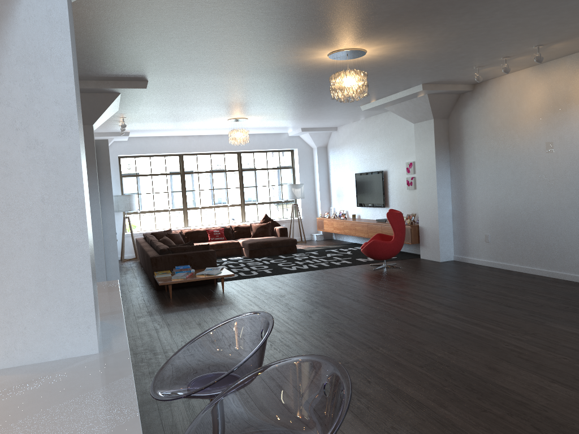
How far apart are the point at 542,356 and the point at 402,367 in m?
1.15

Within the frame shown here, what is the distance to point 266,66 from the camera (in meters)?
6.08

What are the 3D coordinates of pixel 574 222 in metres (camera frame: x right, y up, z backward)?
(3.79, -0.07, -6.68)

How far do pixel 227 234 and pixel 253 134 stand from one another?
2938 mm

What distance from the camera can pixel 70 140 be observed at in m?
2.07

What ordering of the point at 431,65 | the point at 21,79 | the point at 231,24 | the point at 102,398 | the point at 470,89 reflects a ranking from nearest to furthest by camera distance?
the point at 102,398
the point at 21,79
the point at 231,24
the point at 431,65
the point at 470,89

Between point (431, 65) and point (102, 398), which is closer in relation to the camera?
point (102, 398)

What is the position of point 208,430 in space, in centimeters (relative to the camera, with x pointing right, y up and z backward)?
(-24, -62, -146)

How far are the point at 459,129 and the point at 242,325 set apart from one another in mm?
7521

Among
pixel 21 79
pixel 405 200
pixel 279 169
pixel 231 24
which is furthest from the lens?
pixel 279 169

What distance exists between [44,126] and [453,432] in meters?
2.73

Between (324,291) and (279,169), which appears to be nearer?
(324,291)

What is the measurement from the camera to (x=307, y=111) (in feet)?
32.6

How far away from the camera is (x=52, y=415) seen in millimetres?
1541

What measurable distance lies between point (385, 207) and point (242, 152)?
4500 millimetres

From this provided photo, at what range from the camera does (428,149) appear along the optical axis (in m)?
9.02

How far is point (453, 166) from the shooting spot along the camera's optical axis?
29.2ft

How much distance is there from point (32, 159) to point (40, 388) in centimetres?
89

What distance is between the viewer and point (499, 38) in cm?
550

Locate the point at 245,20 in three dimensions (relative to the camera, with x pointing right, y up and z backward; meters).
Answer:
(-0.38, 1.72, -4.39)

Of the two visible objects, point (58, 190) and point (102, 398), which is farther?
point (58, 190)

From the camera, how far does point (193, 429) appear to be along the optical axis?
1.44 meters

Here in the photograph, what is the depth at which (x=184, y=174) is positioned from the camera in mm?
13124
